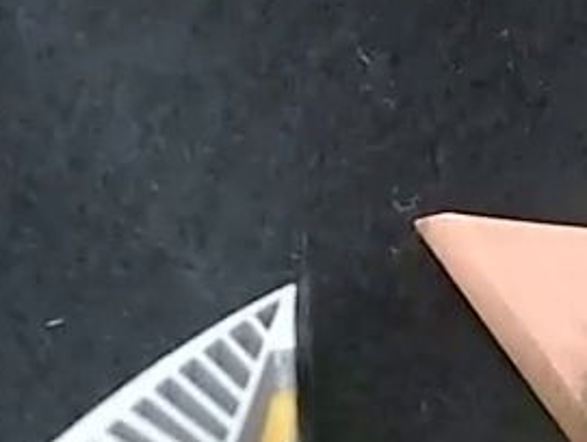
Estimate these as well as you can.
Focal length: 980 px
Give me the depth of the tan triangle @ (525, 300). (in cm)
16.3 centimetres.

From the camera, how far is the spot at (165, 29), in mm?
175 millimetres.

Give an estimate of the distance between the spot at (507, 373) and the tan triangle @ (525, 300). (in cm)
1.4 centimetres.

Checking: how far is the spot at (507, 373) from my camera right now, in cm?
16.8 centimetres.

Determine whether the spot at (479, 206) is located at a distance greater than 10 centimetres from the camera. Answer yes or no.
Yes.

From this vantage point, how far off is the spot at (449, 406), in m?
0.168 metres.

